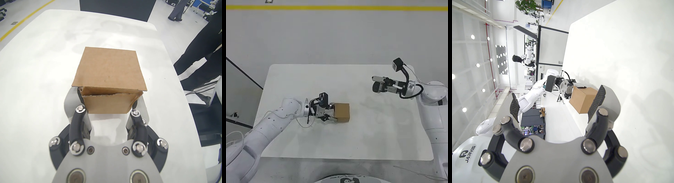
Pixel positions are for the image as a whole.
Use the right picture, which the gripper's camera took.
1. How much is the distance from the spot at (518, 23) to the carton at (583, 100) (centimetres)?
approx 746.1 cm
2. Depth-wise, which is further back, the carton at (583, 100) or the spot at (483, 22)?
The spot at (483, 22) is more distant.
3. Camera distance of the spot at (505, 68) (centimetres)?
Estimated at 620.9 cm.
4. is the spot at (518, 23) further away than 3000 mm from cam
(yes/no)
yes
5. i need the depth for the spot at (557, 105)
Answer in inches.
123.5 in, roughly.
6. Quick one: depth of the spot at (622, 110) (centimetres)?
It's about 25.1 cm away.
